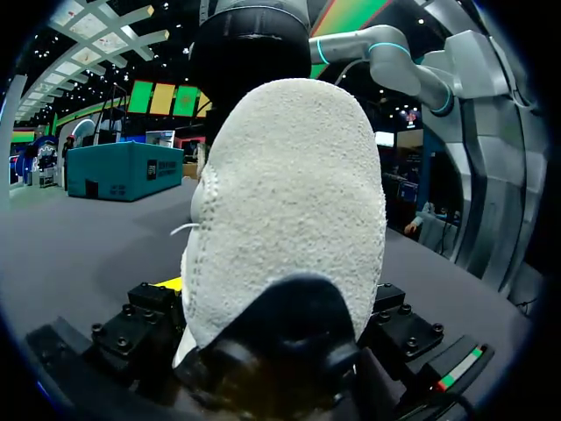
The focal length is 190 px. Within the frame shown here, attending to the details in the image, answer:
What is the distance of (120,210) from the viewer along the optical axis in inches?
11.12

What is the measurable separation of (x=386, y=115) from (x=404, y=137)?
90.6 cm

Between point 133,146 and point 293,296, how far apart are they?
1.480 ft

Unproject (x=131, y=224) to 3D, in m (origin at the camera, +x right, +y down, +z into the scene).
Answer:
(-0.226, 0.022, 0.231)

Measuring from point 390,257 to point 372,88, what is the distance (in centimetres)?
545.5

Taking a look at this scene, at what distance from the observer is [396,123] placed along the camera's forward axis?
3.616 metres

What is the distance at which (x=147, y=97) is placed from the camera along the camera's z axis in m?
3.722

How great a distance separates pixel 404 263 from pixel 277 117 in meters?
0.256

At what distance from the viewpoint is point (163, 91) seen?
3841 mm

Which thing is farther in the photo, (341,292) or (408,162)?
(408,162)

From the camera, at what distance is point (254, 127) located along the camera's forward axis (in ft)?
0.187

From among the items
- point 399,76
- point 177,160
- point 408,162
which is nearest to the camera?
point 399,76

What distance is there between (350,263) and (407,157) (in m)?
4.771

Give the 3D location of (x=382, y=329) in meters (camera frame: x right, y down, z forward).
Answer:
(0.039, 0.043, 0.049)

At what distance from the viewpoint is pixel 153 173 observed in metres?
0.438

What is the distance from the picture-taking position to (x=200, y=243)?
5.1cm

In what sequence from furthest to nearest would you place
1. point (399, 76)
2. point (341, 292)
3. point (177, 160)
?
point (177, 160), point (399, 76), point (341, 292)

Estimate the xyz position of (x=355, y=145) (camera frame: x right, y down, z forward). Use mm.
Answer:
(29, -23, 58)

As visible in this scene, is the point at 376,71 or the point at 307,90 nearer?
the point at 307,90

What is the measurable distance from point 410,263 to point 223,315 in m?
0.265

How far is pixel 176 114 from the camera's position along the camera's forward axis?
13.677 feet

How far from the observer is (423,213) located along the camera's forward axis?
89.9 centimetres

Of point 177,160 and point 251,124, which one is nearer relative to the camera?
point 251,124
